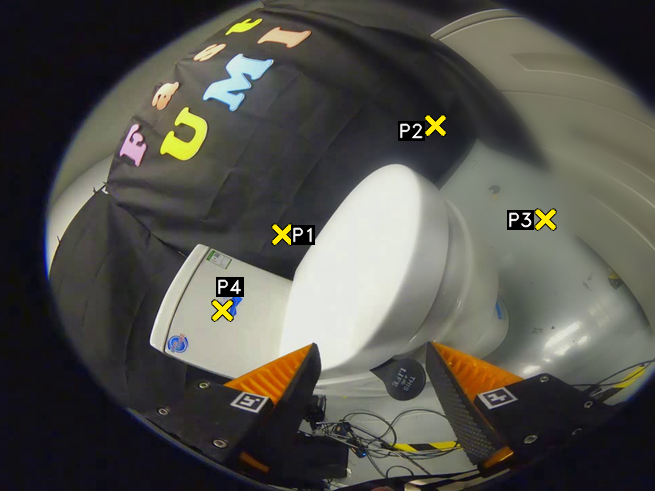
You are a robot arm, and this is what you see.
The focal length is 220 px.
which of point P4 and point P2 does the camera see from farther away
Point P2

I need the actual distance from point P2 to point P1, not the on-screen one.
0.979 m

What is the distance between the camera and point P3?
0.382 m

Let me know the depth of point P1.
1.137 m

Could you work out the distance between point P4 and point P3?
0.870 m

